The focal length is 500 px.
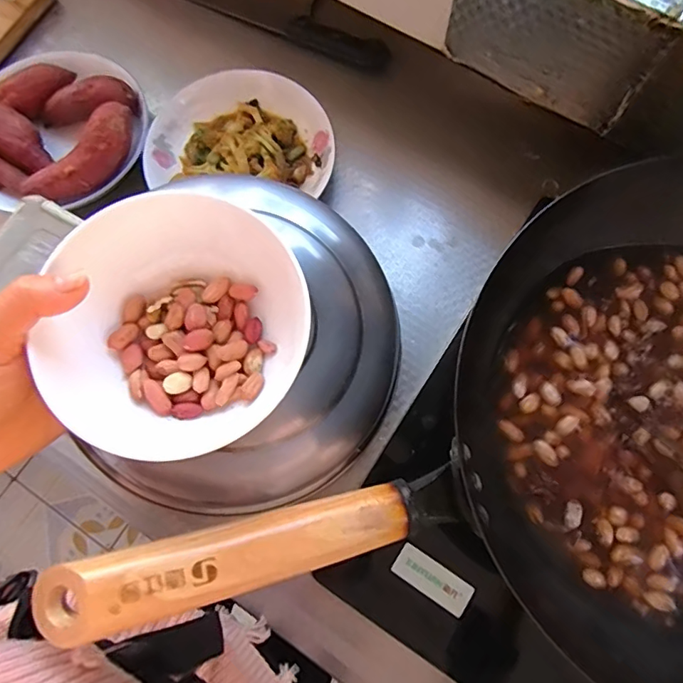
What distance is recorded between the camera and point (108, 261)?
25.9 centimetres

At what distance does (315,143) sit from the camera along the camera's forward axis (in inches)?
20.47

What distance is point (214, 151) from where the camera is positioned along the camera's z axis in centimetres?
51.2

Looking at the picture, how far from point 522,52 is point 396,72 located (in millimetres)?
182

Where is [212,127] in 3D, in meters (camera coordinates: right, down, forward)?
(-0.139, -0.233, 0.540)

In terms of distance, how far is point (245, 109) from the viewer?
1.740 ft

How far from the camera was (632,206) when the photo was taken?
377mm

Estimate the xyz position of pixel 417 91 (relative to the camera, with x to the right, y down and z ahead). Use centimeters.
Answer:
(8.9, -29.1, 56.5)

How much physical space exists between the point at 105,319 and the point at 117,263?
0.034 meters

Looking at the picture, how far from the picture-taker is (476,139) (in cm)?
58.3

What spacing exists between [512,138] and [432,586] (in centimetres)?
48.2

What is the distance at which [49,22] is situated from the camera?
60.8cm

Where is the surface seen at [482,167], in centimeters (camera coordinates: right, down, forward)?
(17.5, -21.5, 59.9)

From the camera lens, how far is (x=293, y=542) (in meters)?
0.245

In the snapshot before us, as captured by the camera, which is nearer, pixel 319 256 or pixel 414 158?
pixel 319 256

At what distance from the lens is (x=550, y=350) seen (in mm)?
352

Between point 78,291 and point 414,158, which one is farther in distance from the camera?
point 414,158

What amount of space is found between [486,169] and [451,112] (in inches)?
3.12

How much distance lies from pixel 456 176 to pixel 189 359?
18.38 inches

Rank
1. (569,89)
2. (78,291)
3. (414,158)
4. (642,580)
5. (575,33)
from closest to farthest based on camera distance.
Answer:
(78,291) < (642,580) < (575,33) < (569,89) < (414,158)

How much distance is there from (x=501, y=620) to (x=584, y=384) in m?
0.392

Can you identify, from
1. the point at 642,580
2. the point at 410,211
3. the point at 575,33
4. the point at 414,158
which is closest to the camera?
the point at 642,580

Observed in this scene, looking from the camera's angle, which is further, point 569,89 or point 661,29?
point 569,89
